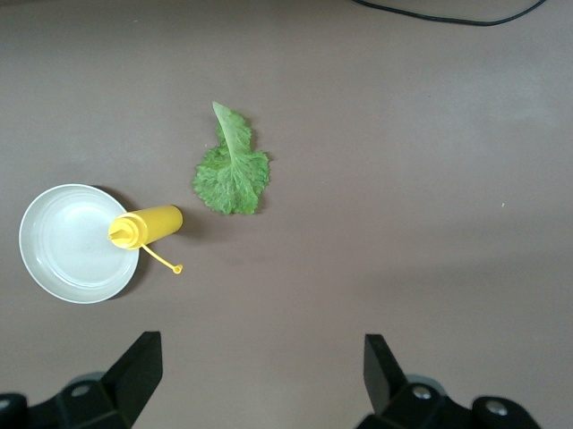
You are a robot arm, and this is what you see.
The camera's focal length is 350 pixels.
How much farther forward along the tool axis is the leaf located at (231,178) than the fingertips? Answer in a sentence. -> Looking down the gripper's axis, the fingertips are behind the leaf located at (231,178) by 38.9 cm.
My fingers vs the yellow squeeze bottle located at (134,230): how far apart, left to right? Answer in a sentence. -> Relative to the jaws, the side-to-side position of the yellow squeeze bottle located at (134,230) is 17.3 cm to the left.
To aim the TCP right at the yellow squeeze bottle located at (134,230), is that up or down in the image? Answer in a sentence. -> In the wrist camera frame, the gripper points at the yellow squeeze bottle located at (134,230) by going up.
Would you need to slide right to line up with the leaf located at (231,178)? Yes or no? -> No.
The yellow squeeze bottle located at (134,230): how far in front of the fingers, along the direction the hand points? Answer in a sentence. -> Measured along the approach axis, the fingertips are short of the yellow squeeze bottle located at (134,230) by 26.0 cm.
